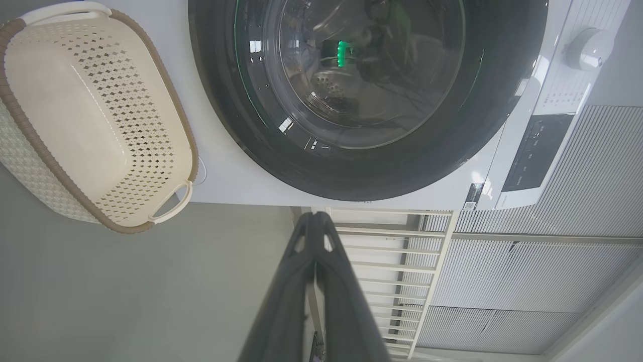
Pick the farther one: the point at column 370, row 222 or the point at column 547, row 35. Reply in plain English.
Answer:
Of the point at column 370, row 222 and the point at column 547, row 35, the more distant from the viewpoint is the point at column 370, row 222.
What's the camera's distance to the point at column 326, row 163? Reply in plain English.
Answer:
The point at column 326, row 163 has a depth from the camera of 41.7 cm.
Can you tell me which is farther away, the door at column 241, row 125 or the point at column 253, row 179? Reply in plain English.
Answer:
Of the door at column 241, row 125 and the point at column 253, row 179, the more remote from the camera is the point at column 253, row 179.
